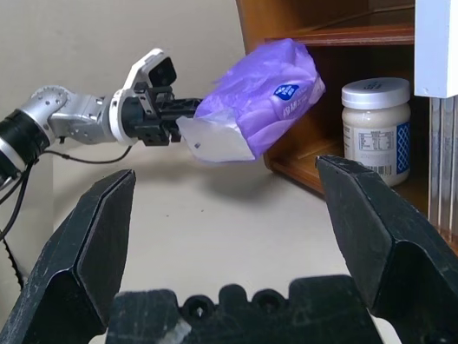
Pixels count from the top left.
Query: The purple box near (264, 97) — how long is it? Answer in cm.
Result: 15.3cm
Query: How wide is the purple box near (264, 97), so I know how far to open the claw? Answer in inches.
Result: 3.3in
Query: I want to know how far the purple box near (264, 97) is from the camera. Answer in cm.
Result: 30.8cm
